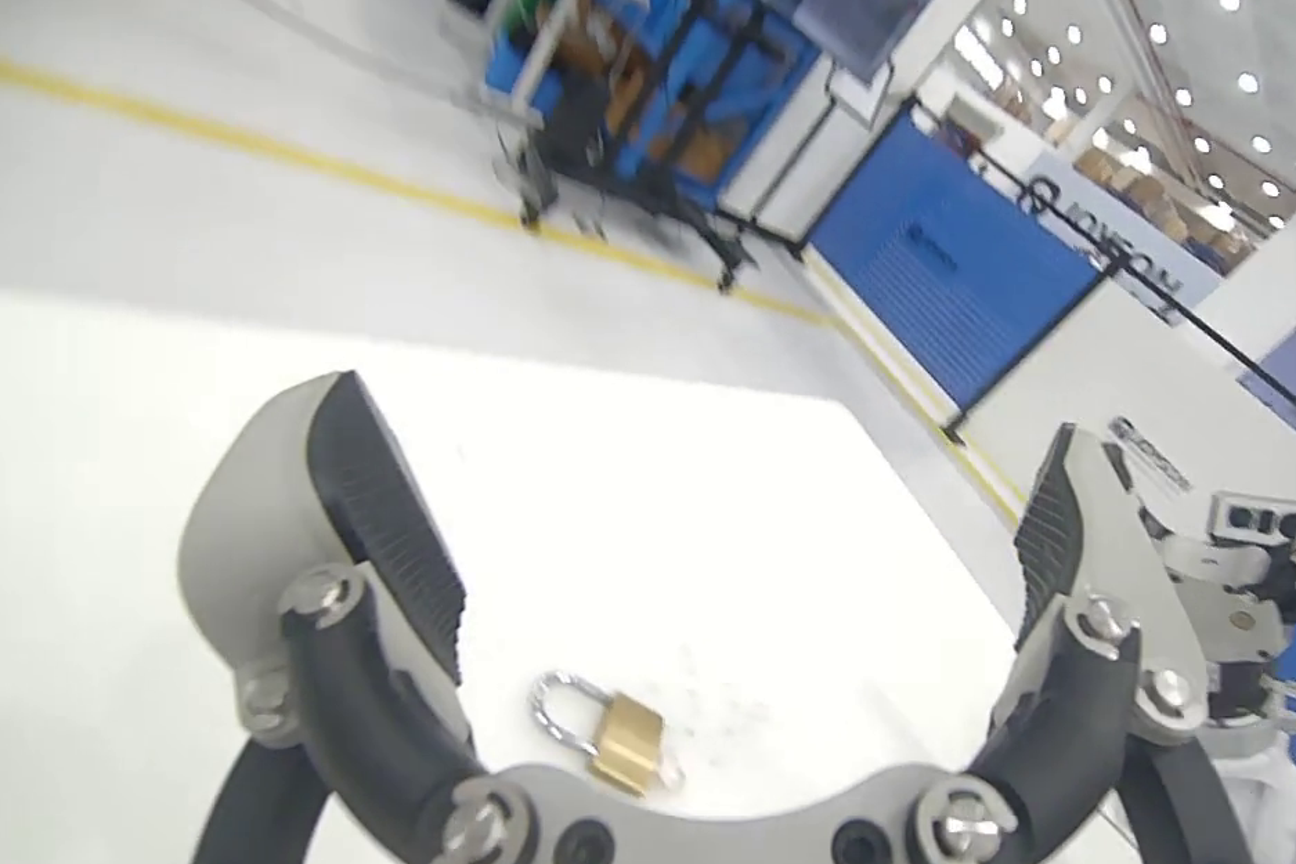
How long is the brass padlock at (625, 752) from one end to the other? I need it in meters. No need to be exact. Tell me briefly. Around 0.08 m long.
